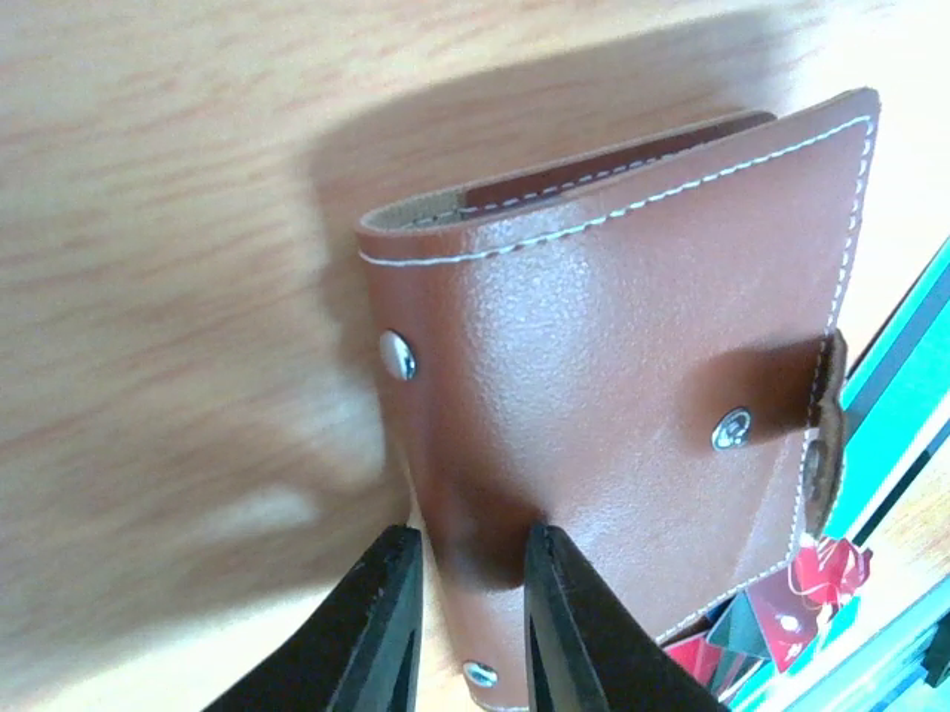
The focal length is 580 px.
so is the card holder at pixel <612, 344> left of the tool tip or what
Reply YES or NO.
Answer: NO
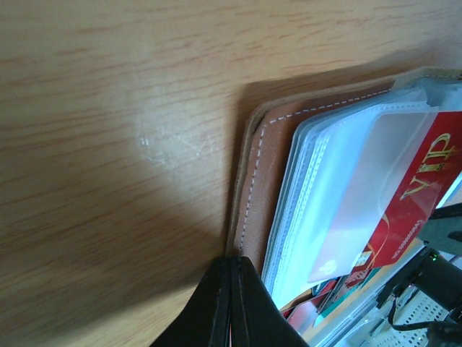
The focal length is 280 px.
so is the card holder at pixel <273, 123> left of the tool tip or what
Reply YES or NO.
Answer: NO
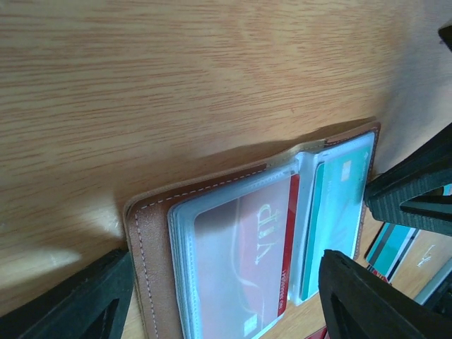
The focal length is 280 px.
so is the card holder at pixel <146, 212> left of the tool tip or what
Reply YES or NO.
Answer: YES
